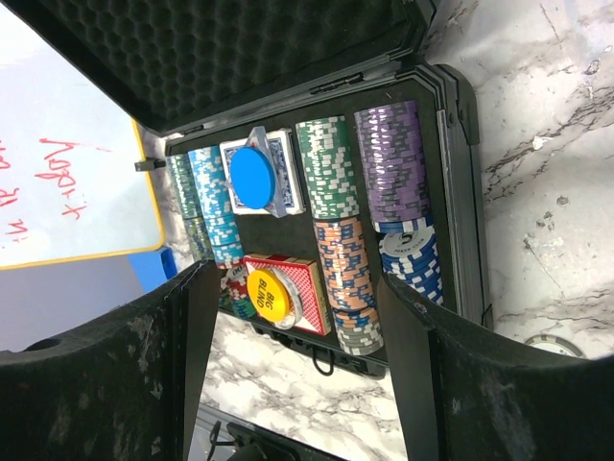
(1) Could you estimate how far the surface at [254, 151] is from the camera in metres?
Solution: 0.285
(2) Give the depth of the blue disc at [255, 178] relative to the camera. Give it in metres.
Solution: 0.293
(3) If I'm looking through this camera, how far away is the surface at [300, 192] in metres?
Solution: 0.294
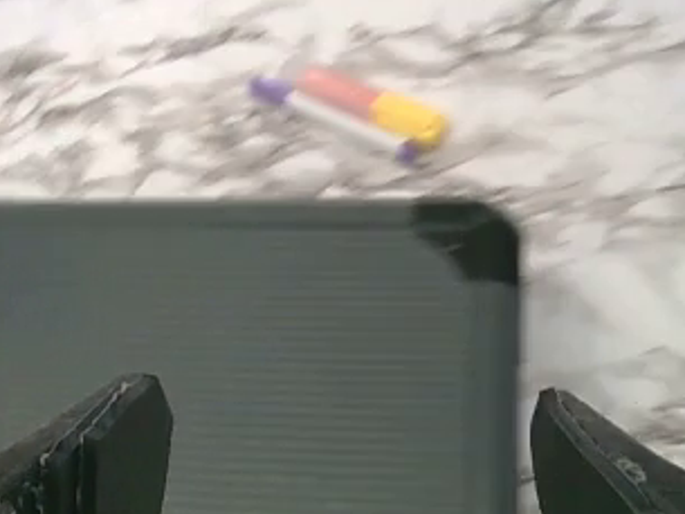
(4) Could you estimate how far the surface at [322, 322] is from the camera in metres?
Solution: 0.387
(5) Give the depth of the briefcase at [192, 362] relative to the camera. Give it in metres.
Solution: 0.388
(6) If I'm looking through this camera, how far away is the surface at [439, 355] in metres?
Solution: 0.369
